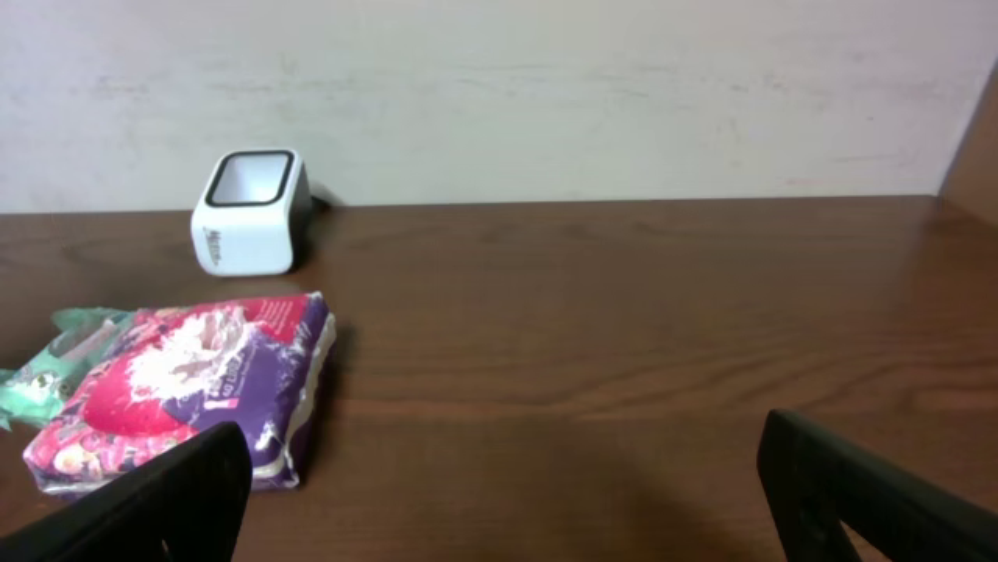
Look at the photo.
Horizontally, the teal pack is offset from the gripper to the left.
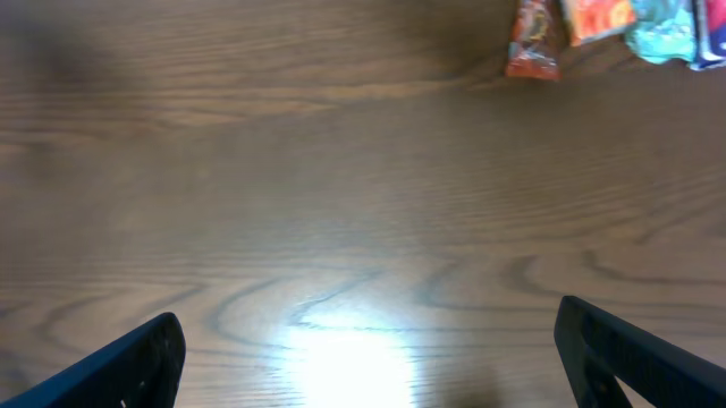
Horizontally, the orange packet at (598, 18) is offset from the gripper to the right.
